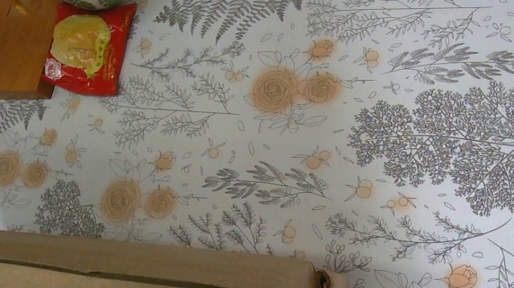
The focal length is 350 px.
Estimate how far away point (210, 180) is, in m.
0.305
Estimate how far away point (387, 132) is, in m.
0.282
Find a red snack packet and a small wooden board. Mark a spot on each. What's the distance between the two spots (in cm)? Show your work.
Red snack packet: at (84, 58), depth ≈ 35.0 cm
Small wooden board: at (24, 33), depth ≈ 37.5 cm
Offset across the image ≈ 8.8 cm
Depth offset = 37.5 − 35.0 = 2.5 cm
Straight-line distance = √(offset across the image² + depth offset²) = √(8.8² + 2.5²) = 9.1 cm
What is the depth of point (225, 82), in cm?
32.7
